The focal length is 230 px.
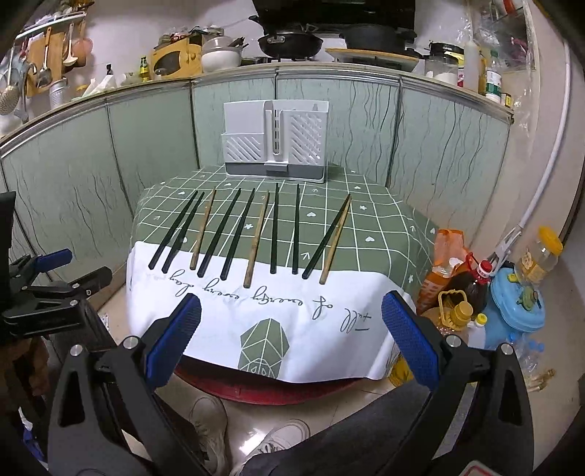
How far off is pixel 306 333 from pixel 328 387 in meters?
0.153

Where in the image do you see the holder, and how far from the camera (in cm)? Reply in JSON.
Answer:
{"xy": [276, 141], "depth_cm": 46.5}

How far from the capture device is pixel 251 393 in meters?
0.282

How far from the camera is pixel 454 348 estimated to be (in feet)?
0.192

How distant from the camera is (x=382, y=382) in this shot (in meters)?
0.534

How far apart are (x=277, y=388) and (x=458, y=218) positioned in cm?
84.3

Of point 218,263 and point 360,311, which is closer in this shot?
point 360,311

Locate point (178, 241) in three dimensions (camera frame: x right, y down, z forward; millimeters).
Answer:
(-176, 12, 325)

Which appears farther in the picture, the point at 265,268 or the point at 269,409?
the point at 269,409

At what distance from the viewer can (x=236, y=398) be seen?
272 millimetres

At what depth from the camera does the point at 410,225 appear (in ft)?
1.229

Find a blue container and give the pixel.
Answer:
(513, 305)

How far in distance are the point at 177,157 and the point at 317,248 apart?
0.923 metres

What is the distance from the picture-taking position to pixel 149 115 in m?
0.697

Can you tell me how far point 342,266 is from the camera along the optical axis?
11.53 inches

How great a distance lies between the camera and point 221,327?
0.210 meters

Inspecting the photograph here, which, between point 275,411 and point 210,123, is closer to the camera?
point 275,411

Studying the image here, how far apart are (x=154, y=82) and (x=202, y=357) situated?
993mm

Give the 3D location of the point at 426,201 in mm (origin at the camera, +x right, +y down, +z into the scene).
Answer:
(509, -121, 720)
